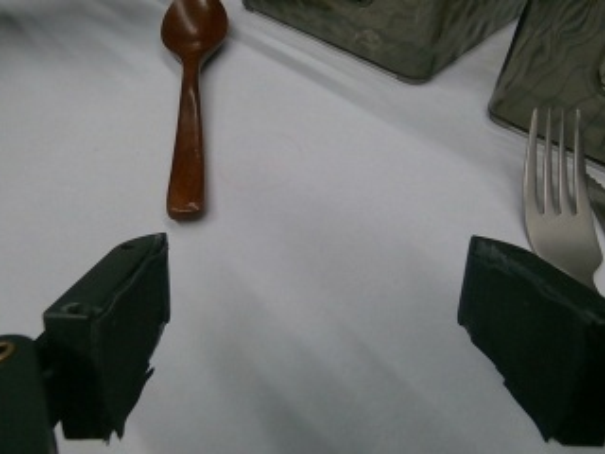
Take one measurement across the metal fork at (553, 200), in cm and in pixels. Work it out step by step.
True size ≈ 2.5 cm
Edges: (524, 205), (587, 195)
Apparent size = sqrt((587 - 524)^2 + (205 - 195)^2) = 64 px
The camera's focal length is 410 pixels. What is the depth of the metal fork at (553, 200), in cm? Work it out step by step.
Distance from the camera = focal length * true size / apparent size = 410 * 2.5 / 64 = 16.0 cm
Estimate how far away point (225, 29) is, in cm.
24.6
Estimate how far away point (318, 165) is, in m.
0.18
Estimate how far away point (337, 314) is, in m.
0.14
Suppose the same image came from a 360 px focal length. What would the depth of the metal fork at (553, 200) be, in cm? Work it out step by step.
Distance from the camera = focal length * true size / apparent size = 360 * 2.5 / 64 = 14.1 cm
